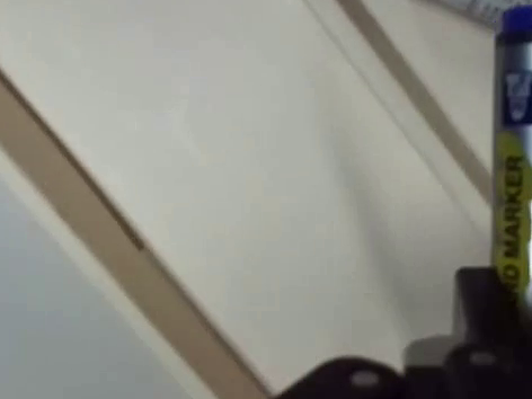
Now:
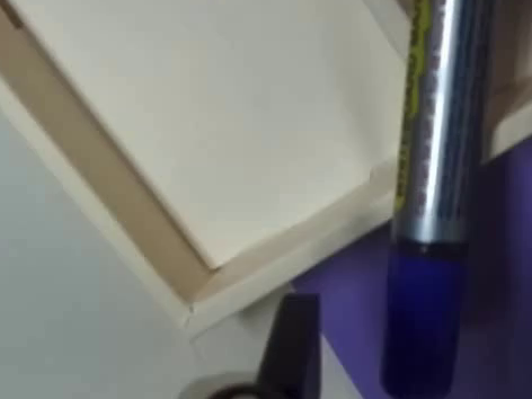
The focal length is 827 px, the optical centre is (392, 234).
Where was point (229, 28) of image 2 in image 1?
[327, 227]
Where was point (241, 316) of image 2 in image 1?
out of view
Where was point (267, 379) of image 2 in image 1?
on the gripper
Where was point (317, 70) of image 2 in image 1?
[409, 260]
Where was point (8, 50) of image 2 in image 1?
[127, 264]
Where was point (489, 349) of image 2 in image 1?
out of view
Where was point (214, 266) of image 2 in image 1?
out of view
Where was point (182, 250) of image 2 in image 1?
out of view
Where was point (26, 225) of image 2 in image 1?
out of view
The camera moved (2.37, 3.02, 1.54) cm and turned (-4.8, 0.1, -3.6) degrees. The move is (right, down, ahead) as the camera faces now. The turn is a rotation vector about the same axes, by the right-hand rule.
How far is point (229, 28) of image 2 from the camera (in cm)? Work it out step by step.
In image 1: (327, 227)
Lens distortion: small
Without the rotation = (327, 227) rotated by (4.8, -0.1, 3.6) degrees = (328, 153)
Disparity in y = 153 - 28 = 125 px
Pixels from centre = 153 - 234 = -81 px
Depth = (focal length × move down - pixels from centre × move ahead) / disparity = (827 × 3.02 - (-81) × 1.54) / 125 = (2497.54 - (-124.74)) / 125 = 2622.28 / 125 = 21.0 cm
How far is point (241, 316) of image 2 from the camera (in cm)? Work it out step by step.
In image 1: out of view, so can't triangulate
Depth by eye ≈ 23.9 cm
